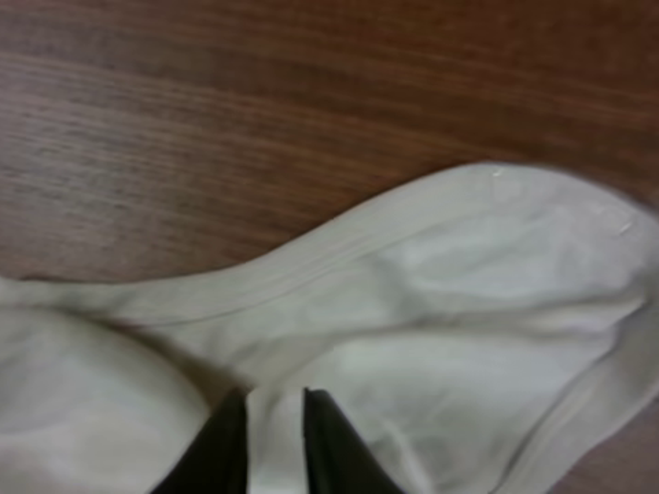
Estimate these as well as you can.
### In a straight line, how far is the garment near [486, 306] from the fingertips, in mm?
73 mm

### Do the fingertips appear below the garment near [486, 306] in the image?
yes

